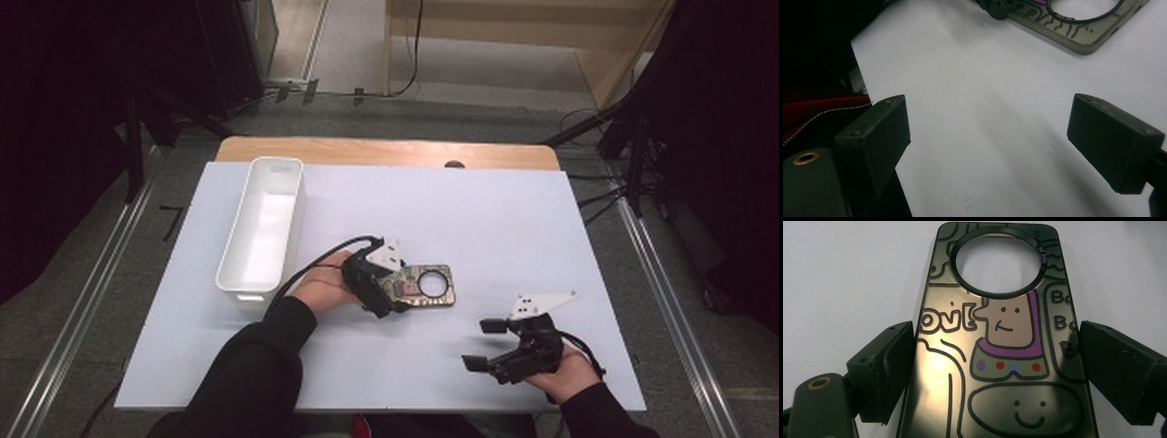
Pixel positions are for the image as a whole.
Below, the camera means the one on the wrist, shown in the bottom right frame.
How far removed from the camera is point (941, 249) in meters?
0.108

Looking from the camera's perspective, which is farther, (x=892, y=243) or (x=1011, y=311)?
(x=892, y=243)

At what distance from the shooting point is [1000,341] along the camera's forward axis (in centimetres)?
8.3

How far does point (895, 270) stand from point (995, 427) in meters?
0.112

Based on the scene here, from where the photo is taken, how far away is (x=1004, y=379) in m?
0.076

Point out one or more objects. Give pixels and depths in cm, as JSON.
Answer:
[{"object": "cartoon-printed phone case", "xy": [1000, 357], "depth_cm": 8.0}]

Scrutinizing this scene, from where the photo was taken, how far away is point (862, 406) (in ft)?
0.209

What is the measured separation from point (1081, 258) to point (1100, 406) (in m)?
0.094

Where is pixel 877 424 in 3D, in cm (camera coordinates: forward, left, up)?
(7.9, 4.0, -3.9)

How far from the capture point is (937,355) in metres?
0.081

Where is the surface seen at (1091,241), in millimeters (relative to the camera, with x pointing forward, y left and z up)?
(137, -82, 62)

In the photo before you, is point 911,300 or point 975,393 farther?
point 911,300

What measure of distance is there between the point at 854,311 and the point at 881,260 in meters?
0.041

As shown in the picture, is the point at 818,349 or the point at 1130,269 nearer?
the point at 818,349

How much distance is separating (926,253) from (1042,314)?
0.092 meters

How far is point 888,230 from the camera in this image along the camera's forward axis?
14.6 centimetres

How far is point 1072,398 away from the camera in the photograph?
2.86 inches

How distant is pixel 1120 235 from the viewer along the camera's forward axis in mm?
139
